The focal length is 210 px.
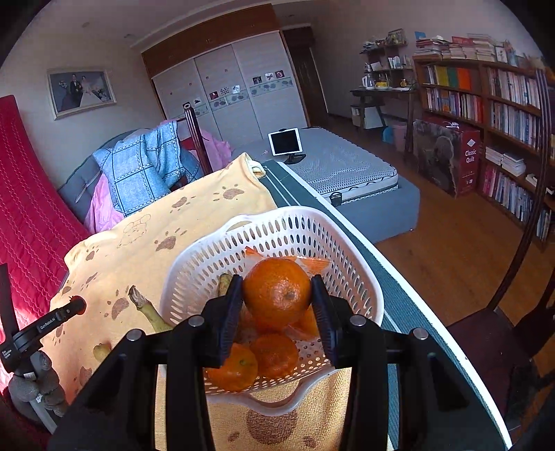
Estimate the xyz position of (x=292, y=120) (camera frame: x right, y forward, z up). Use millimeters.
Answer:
(310, 3397, 1879)

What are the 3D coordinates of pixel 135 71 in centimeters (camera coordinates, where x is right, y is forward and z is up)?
(-223.8, 215.7, 250.0)

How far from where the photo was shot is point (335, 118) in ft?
13.96

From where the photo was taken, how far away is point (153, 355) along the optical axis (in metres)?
0.06

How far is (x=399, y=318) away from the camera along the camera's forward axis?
16.6 cm

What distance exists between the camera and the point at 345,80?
10.242 ft

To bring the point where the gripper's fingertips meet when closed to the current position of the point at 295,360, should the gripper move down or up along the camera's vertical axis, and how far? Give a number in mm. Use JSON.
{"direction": "down", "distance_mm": 61}

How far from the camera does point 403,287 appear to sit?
190 mm

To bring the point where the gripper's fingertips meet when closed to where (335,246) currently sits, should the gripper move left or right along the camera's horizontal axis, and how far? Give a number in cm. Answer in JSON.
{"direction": "right", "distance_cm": 5.2}

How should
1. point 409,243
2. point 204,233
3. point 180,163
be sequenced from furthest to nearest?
point 409,243 > point 180,163 > point 204,233

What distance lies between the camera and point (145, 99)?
99.05 inches

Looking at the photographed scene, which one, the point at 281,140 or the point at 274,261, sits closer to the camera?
the point at 274,261

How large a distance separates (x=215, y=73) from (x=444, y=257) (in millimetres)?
3885

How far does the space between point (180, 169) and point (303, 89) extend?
4.88 meters

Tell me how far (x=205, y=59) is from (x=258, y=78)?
1.02 meters

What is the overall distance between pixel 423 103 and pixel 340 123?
2.48m

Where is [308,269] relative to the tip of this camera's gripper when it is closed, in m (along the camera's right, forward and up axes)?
(0.027, 0.046, 0.001)

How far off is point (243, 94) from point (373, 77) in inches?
83.88

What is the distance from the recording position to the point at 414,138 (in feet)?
5.20

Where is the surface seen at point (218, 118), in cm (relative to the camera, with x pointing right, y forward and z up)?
(-97.4, 327.5, 189.5)

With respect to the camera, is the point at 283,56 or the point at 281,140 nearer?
the point at 281,140

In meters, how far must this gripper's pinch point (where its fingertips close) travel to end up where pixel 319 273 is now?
0.06

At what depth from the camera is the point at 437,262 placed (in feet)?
2.94

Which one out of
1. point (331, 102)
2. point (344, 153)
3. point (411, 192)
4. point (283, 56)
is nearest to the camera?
point (411, 192)

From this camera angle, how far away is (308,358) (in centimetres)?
15.2

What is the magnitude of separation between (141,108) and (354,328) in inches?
141.14

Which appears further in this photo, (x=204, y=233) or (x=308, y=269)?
(x=204, y=233)
